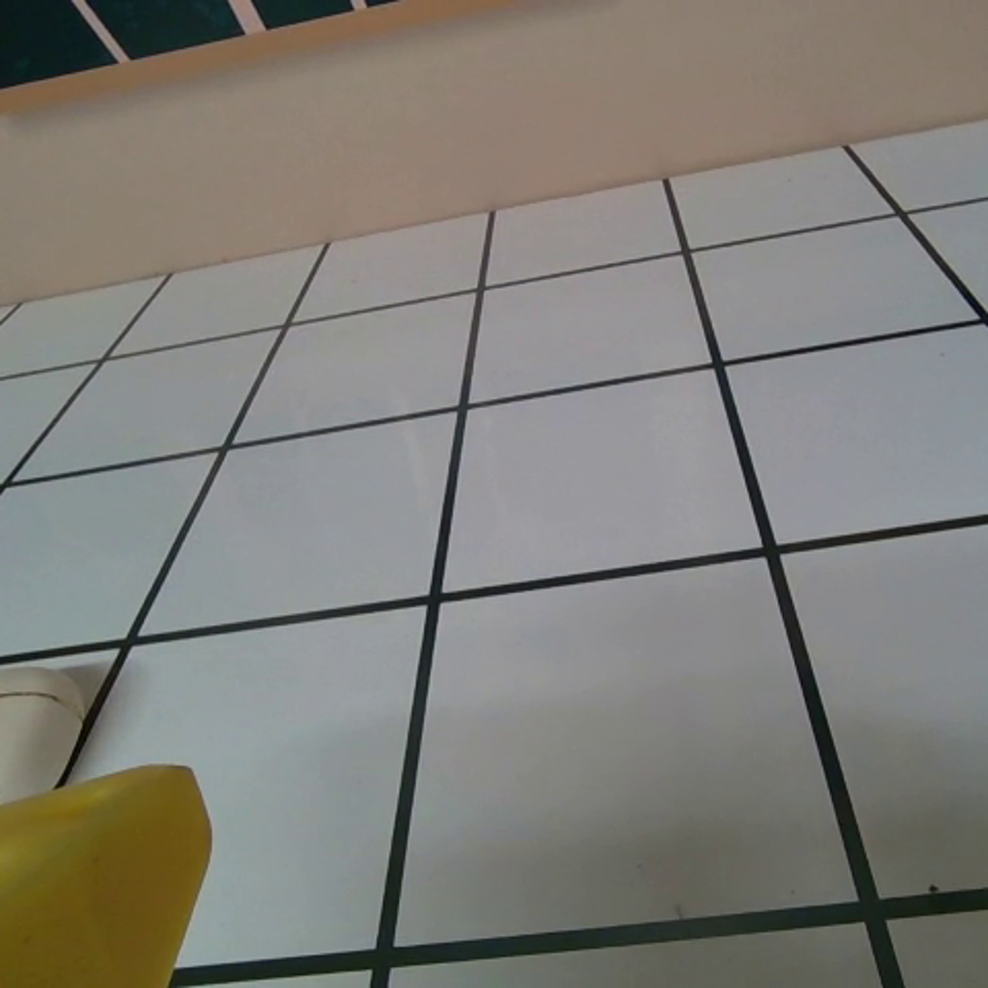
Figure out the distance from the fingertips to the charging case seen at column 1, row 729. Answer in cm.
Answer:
18.9 centimeters
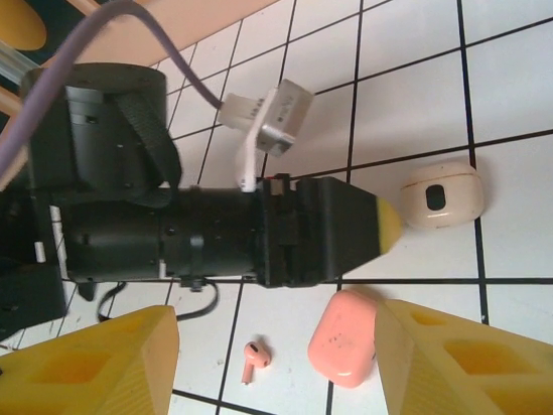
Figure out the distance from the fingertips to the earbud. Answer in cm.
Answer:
23.9 centimeters
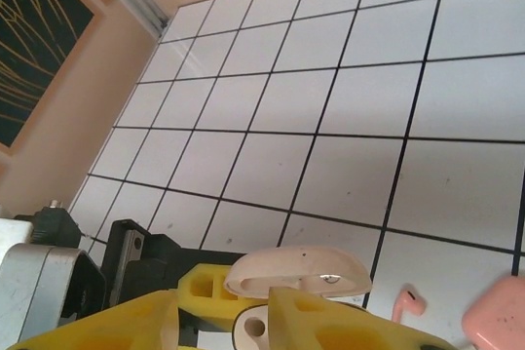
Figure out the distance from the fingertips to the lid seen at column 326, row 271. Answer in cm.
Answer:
5.0 centimeters
